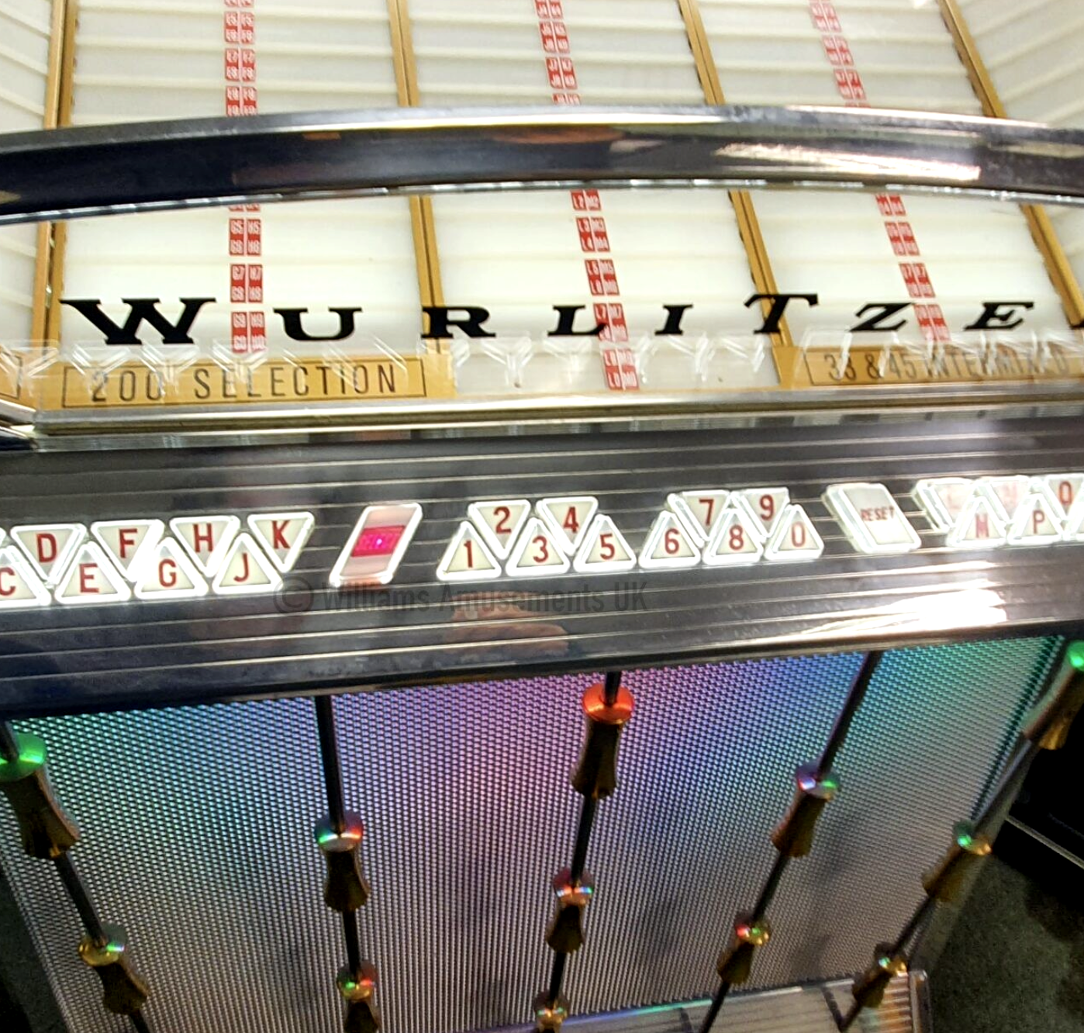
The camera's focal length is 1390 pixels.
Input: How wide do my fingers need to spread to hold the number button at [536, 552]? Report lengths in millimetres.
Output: 35 millimetres
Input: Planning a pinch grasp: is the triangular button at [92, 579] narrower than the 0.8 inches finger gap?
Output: no
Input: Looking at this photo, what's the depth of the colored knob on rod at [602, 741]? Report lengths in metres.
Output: 0.843 metres
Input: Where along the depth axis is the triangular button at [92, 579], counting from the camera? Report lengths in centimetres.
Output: 82.7 centimetres
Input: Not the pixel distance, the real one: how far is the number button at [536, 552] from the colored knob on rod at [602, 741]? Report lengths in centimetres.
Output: 12.4 centimetres
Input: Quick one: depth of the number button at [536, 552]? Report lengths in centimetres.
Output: 87.1 centimetres
